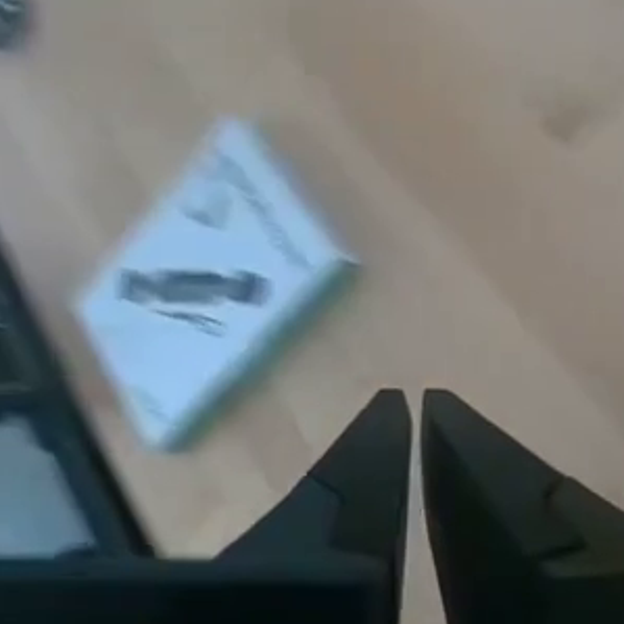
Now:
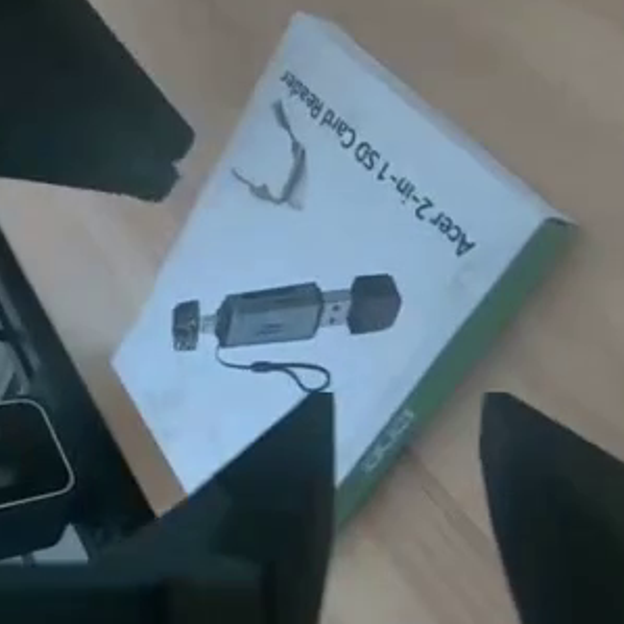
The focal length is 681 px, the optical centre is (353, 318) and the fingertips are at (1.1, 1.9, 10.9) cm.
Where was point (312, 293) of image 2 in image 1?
[220, 279]
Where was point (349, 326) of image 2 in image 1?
[241, 301]
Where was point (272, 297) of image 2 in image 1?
[198, 278]
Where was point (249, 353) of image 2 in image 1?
[174, 307]
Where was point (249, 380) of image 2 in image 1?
[169, 323]
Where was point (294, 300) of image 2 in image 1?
[210, 282]
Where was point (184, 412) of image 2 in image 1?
[124, 338]
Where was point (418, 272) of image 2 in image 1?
[280, 276]
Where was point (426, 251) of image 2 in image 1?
[285, 266]
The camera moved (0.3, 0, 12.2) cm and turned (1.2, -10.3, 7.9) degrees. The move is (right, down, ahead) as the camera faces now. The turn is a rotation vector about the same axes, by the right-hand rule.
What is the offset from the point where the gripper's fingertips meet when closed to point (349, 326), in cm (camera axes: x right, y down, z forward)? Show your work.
Same point in image 1: (241, 301)
Lens distortion: small, but the point shifts too little to triangulate reliably
Estimated depth: about 14.3 cm
Right of the camera = (x - centre x) * depth / focal length = (349 - 353) * 14.3 / 681 = -0.1 cm
Down from the camera = (y - centre y) * depth / focal length = (326 - 318) * 14.3 / 681 = 0.2 cm
From the fingertips = (right, down, depth) - fingertips = (-0.1, 0.2, 14.3) - (1.1, 1.9, 10.9) = (-1.2, -1.7, 3.4) cm
Would the fingertips close on that exact spot? no
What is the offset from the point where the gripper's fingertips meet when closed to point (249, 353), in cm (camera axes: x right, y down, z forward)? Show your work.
Same point in image 1: (174, 307)
Lens distortion: small
Corrected for the turn = (174, 307) rotated by (-1.2, 10.3, -7.9) degrees = (301, 337)
Shift in x = 301 - 249 = 52 px
Pixels from centre = 301 - 353 = -52 px
Depth = (focal length * move right - pixels from centre * move ahead) / shift = (681 * 0.3 - (-52) * 12.2) / 52 = (204.3 - (-634.4)) / 52 = 838.7 / 52 = 16.1 cm
Right of the camera = (x - centre x) * depth / focal length = (249 - 353) * 16.1 / 681 = -2.5 cm
Down from the camera = (y - centre y) * depth / focal length = (353 - 318) * 16.1 / 681 = 0.8 cm
From the fingertips = (right, down, depth) - fingertips = (-2.5, 0.8, 16.1) - (1.1, 1.9, 10.9) = (-3.6, -1.1, 5.2) cm
Would the fingertips close on that exact spot? no
